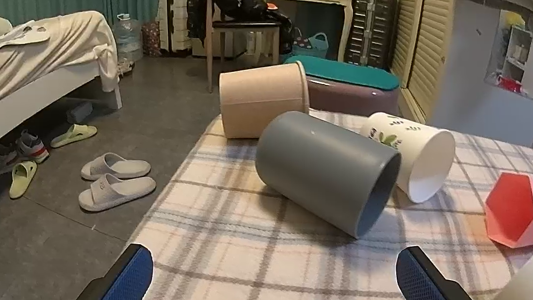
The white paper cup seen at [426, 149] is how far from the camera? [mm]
227mm from the camera.
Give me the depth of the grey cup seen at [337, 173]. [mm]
196mm.
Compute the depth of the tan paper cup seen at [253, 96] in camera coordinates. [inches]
I'd estimate 11.5in.
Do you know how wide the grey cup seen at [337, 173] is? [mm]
Around 65mm, I'd say.
